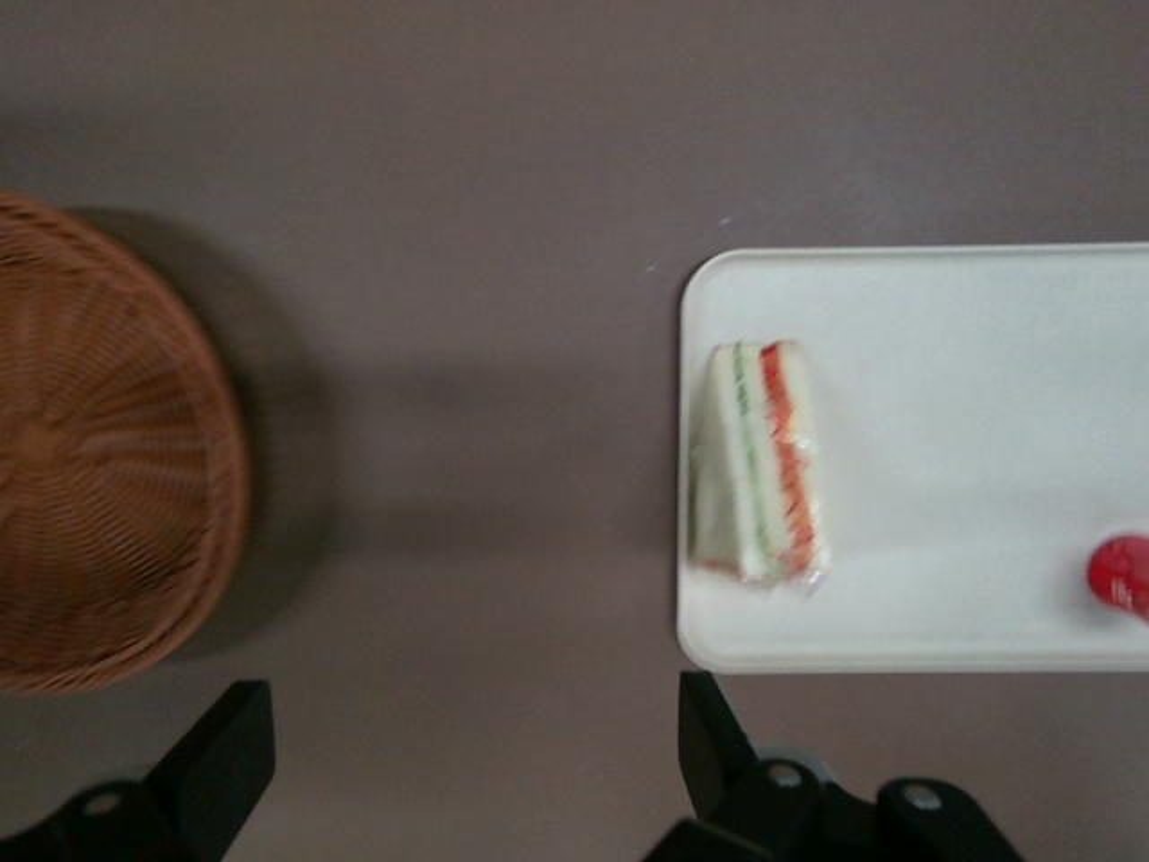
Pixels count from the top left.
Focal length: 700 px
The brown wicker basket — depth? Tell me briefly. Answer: I'd say 0.436 m.
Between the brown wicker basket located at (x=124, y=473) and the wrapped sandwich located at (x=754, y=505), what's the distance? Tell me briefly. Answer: It's about 0.385 m.
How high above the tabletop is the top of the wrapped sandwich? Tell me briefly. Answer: Its top is 0.101 m up.
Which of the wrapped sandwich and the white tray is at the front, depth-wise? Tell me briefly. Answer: The wrapped sandwich sits closer.
